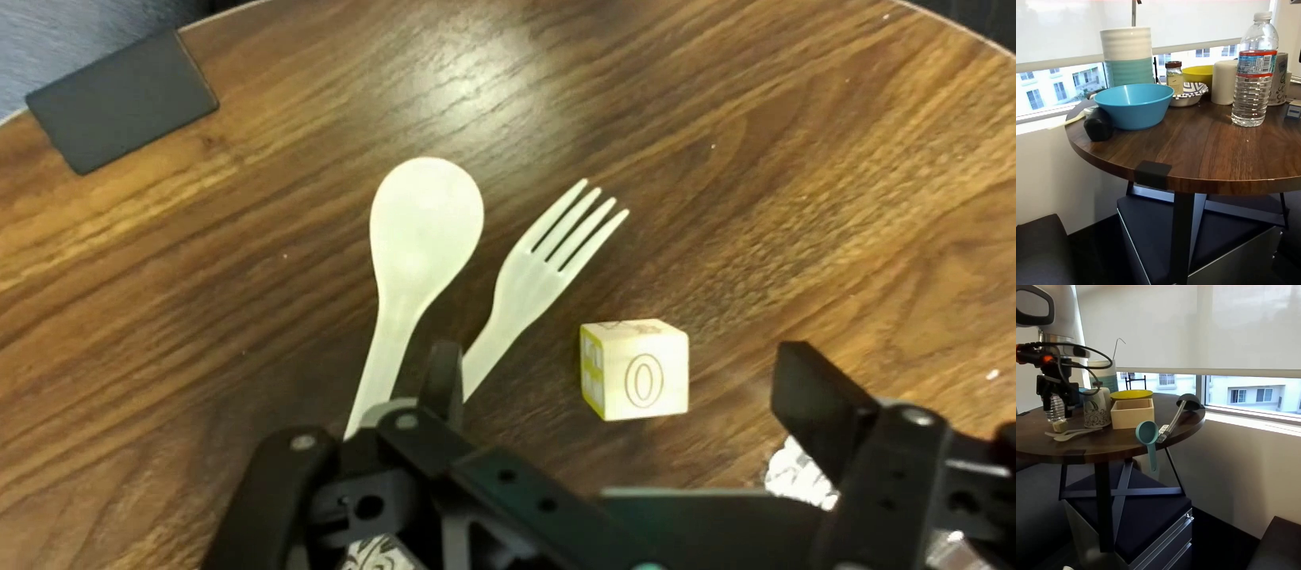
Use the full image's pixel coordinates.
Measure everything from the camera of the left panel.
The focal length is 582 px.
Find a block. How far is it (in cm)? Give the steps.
Location: (635, 370)
Endpoints: (579, 373), (688, 368)
Size in pixels = sqrt((688 - 579)^2 + (373 - 368)^2) = 109 px
Physical size ≈ 4.0 cm
Distance from the camera = focal length * physical size / size in pixels = 582 * 4.0 / 109 = 21.4 cm
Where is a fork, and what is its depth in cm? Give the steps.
Location: (528, 286)
Endpoints: (501, 266), (549, 307)
Size in pixels = sqrt((549 - 501)^2 + (307 - 266)^2) = 63 px
Physical size ≈ 2.3 cm
Distance from the camera = focal length * physical size / size in pixels = 582 * 2.3 / 63 = 21.2 cm
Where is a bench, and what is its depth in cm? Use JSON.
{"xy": [238, 316], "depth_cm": 20.3}
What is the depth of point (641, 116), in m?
0.211
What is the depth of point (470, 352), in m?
0.209
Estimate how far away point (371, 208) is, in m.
0.203
